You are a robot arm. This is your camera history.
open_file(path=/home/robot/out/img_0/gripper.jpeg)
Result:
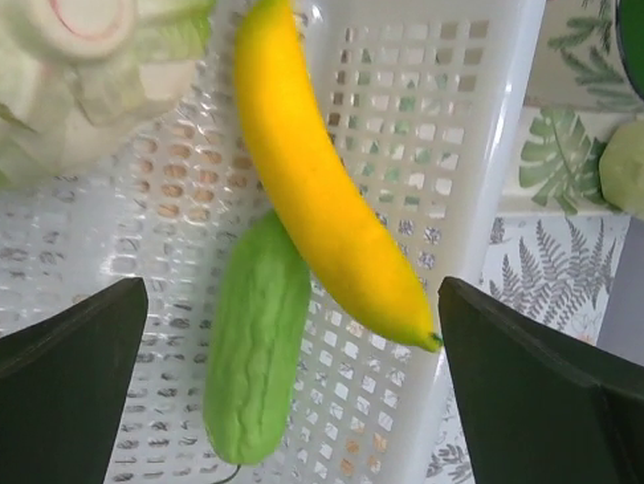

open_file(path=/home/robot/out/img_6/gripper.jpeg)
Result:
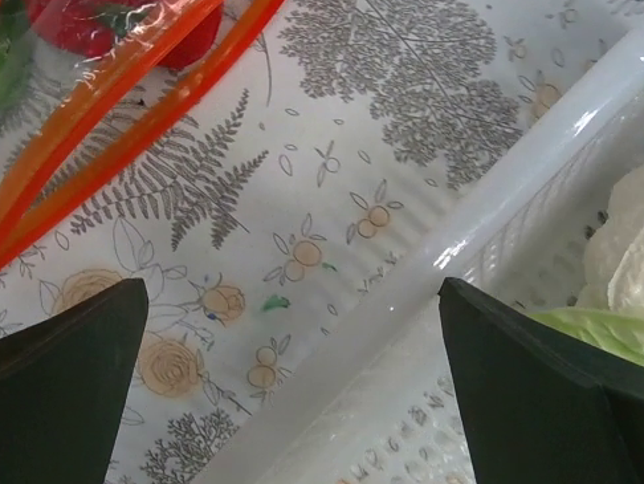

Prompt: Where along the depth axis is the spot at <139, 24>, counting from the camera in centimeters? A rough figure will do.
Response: Around 16 centimetres

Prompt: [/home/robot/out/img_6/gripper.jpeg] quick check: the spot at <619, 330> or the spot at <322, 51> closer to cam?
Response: The spot at <619, 330>

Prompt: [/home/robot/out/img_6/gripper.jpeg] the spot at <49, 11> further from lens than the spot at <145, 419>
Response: No

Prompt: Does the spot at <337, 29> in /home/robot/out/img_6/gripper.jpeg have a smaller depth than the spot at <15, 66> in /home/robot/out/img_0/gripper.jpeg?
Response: No

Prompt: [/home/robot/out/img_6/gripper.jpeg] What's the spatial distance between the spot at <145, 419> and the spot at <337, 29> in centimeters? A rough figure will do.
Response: Around 20 centimetres

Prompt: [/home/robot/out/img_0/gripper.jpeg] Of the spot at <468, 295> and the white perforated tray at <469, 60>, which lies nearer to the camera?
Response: The spot at <468, 295>

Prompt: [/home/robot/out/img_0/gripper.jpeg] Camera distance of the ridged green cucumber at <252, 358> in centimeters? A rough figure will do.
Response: Around 24 centimetres

